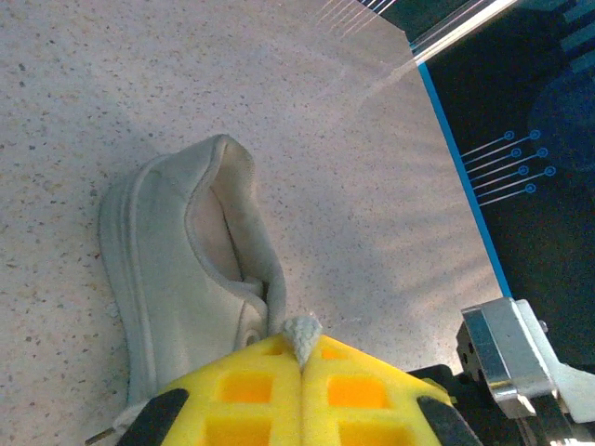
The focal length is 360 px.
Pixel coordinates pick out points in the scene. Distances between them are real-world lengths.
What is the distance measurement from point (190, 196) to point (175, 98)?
145 millimetres

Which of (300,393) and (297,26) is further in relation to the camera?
(297,26)

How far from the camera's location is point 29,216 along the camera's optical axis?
0.629 ft

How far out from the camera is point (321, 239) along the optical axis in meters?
0.35

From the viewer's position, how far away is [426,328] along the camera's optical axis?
43.3 centimetres

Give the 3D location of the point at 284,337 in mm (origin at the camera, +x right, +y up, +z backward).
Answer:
(-3, -27, -83)

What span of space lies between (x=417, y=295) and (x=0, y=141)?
419 millimetres

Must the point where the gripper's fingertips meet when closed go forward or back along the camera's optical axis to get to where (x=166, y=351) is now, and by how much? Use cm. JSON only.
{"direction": "forward", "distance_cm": 8.3}

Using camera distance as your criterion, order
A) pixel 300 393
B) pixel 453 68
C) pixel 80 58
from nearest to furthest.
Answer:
pixel 300 393, pixel 80 58, pixel 453 68

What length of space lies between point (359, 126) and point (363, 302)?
23.6 cm

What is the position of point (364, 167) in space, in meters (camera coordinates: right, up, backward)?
(0.084, 0.068, -0.453)

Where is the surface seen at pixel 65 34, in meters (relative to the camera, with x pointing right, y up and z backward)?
(-0.154, 0.125, -0.238)

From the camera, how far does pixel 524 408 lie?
0.15 meters

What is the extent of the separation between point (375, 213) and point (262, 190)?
172mm

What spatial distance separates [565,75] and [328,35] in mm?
461

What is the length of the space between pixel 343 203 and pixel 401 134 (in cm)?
23.5

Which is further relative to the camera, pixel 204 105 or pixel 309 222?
pixel 309 222

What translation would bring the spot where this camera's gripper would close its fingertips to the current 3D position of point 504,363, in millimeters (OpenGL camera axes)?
(84, -24, -54)

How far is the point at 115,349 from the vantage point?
200 millimetres

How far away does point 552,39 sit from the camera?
655mm

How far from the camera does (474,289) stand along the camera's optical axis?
1.881ft

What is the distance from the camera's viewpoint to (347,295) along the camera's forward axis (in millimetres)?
351

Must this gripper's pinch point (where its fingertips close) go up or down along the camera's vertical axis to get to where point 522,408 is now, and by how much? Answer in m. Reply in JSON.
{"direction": "down", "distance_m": 0.042}

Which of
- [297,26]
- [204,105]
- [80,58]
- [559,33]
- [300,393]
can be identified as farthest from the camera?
[559,33]

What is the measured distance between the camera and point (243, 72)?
0.35 m

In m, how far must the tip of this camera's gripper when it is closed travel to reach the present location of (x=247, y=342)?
0.08

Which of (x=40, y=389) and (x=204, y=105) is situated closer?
(x=40, y=389)
